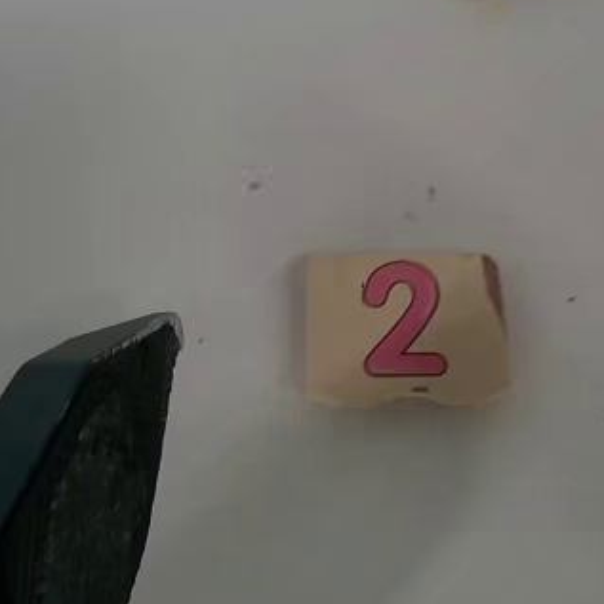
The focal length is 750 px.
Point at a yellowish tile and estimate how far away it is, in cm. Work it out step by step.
Position in the image: (399, 324)
Opposite edges: (307, 330), (503, 330)
Apparent size = 503 - 307 = 196 px
Physical size ≈ 3.2 cm
Distance from the camera = focal length * physical size / apparent size = 750 * 3.2 / 196 = 12.2 cm
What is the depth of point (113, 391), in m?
0.08
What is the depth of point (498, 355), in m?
0.12
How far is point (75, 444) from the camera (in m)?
0.07
